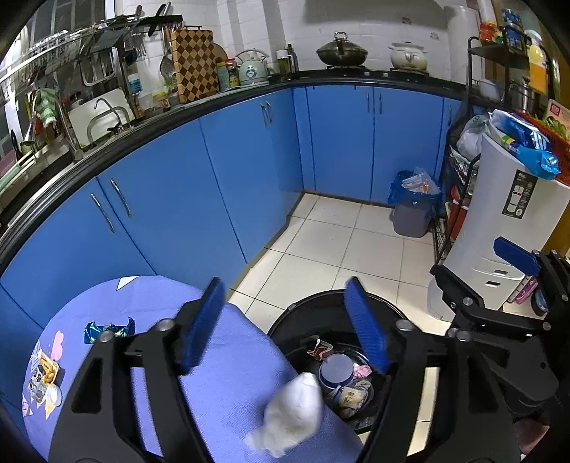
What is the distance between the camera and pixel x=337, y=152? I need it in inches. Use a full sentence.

The estimated depth of pixel x=337, y=152 from the camera is 49 in.

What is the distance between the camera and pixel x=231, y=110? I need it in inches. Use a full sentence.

The estimated depth of pixel x=231, y=110 from the camera is 28 in.

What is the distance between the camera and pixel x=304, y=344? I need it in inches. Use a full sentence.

The estimated depth of pixel x=304, y=344 from the camera is 16 in.

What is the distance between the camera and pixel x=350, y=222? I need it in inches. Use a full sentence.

The estimated depth of pixel x=350, y=222 from the camera is 50 in.

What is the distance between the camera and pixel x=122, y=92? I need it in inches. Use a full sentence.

The estimated depth of pixel x=122, y=92 from the camera is 26 in.

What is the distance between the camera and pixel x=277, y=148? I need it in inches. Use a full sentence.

The estimated depth of pixel x=277, y=148 from the camera is 42 in.

